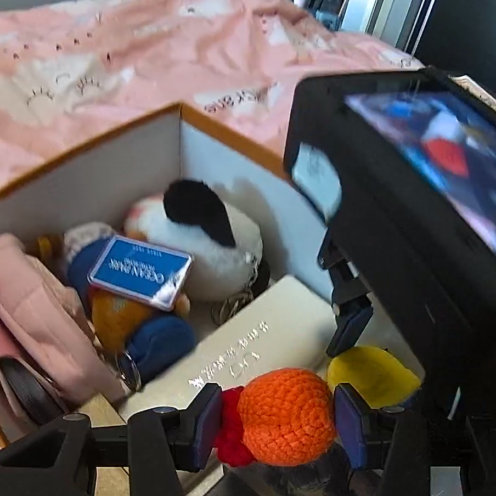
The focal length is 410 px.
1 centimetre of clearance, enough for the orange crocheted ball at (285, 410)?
no

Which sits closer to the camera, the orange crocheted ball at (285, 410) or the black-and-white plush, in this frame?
the orange crocheted ball

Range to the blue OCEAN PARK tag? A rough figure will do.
23 centimetres

